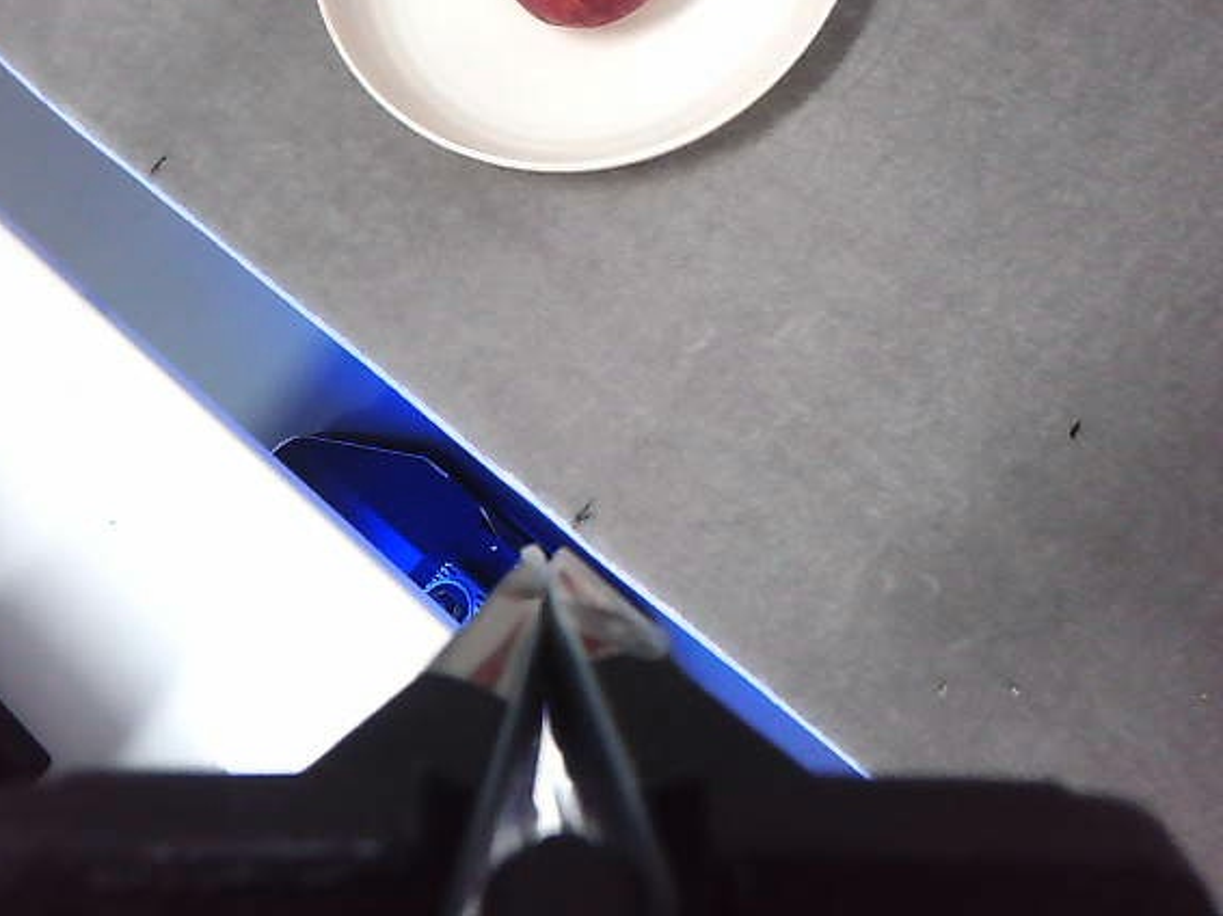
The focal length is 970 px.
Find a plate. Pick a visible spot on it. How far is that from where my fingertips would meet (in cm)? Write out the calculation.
Where the fingertips would meet: pixel (547, 582), depth ≈ 13.4 cm
Plate: pixel (500, 85), depth ≈ 36.7 cm
Ahead = object depth - fingertip depth = 36.7 - 13.4 = 23.3 cm
Right of the fingertips ≈ -1.8 cm
Down from the fingertips ≈ -14.2 cm
Total distance = √(ahead² + right² + down²) = √(23.3² + (-1.8)² + (-14.2)²) = 27.3 cm
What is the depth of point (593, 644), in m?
0.103
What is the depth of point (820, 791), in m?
0.058
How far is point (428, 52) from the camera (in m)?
0.372
